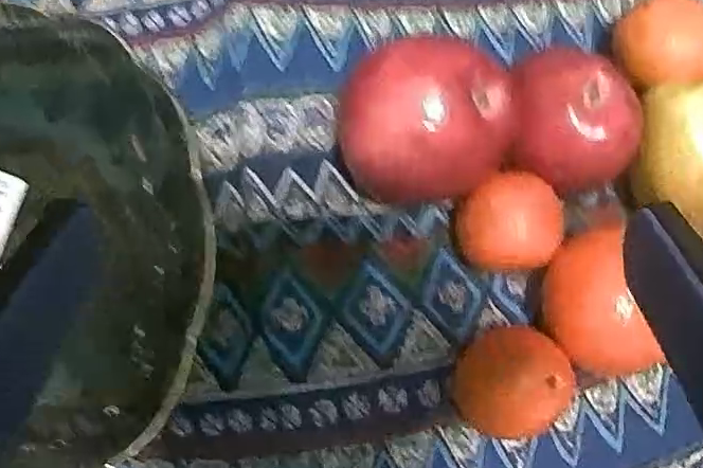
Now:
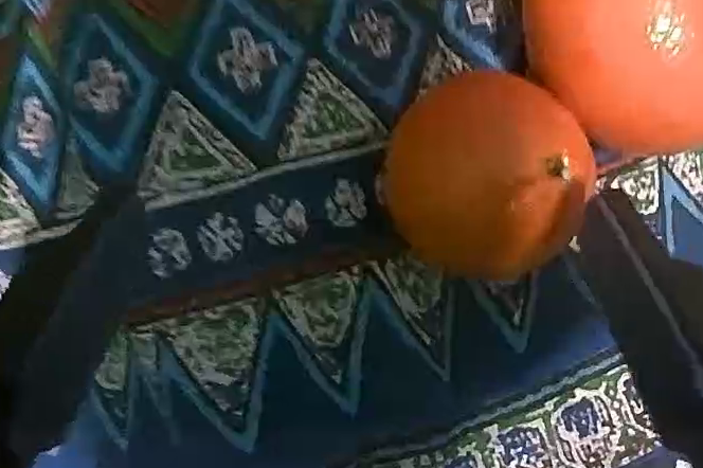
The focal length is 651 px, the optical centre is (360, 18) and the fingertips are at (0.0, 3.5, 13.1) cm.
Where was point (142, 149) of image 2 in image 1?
[312, 353]
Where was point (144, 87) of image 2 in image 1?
[316, 317]
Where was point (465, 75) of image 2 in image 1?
[504, 325]
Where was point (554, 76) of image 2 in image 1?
[556, 330]
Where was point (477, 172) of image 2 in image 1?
[507, 383]
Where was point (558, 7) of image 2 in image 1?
[563, 293]
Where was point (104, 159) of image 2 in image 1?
[288, 357]
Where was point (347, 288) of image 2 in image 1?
[424, 440]
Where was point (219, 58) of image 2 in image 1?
[361, 304]
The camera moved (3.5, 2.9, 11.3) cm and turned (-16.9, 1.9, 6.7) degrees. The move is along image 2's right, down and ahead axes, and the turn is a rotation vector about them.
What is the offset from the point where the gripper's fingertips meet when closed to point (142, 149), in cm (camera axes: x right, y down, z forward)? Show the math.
Same point in image 1: (312, 353)
Lens distortion: large, but it has little effect on this depth
Without the rotation = (312, 353) rotated by (16.9, -1.9, -6.7) degrees = (321, 141)
Parallax in x = 321 - 142 = 179 px
Pixels from centre = 321 - 360 = -39 px
Depth = (focal length * move right - pixels from centre * move ahead) / parallax = (651 * 3.5 - (-39) * 11.3) / 179 = (2278.5 - (-440.7)) / 179 = 2719.2 / 179 = 15.2 cm
Right of the camera ≈ -5.4 cm
Down from the camera ≈ 3.2 cm
From the fingertips = (right, down, depth) - fingertips = (-5.4, 3.2, 15.2) - (0.0, 3.5, 13.1) = (-5.4, -0.3, 2.1) cm
Between the fingers? no
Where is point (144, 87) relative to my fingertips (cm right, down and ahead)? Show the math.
Same point in image 1: (316, 317)
Lens distortion: large, but it has little effect on this depth
Without the rotation = (316, 317) rotated by (16.9, -1.9, -6.7) degrees = (320, 111)
Parallax in x = 320 - 144 = 176 px
Pixels from centre = 320 - 360 = -40 px
Depth = (focal length * move right - pixels from centre * move ahead) / parallax = (651 * 3.5 - (-40) * 11.3) / 176 = (2278.5 - (-452)) / 176 = 2730.5 / 176 = 15.5 cm
Right of the camera ≈ -5.4 cm
Down from the camera ≈ 1.7 cm
From the fingertips = (right, down, depth) - fingertips = (-5.4, 1.7, 15.5) - (0.0, 3.5, 13.1) = (-5.4, -1.8, 2.4) cm
Between the fingers? no
